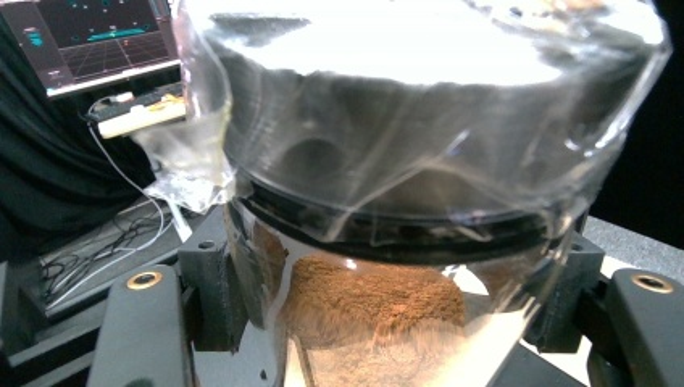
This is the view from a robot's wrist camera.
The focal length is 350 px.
Pixel (23, 181) sits 1.55 metres from the camera.
In this image, pixel (66, 266) is behind pixel (110, 110) by roughly 0.37 metres.
A string stretched from pixel (128, 76) to pixel (66, 266) would measure 1.00 metres.
Pixel (28, 147) lies at roughly 1.52 metres from the camera.
A string stretched from pixel (110, 110) to pixel (100, 174) would measure 0.54 metres.
Judging by eye, pixel (100, 174) is 1.72 metres from the camera.
From where the picture was taken, pixel (128, 76) is about 1.46 metres away.
Judging by eye, pixel (170, 66) is 1.55 metres from the camera.
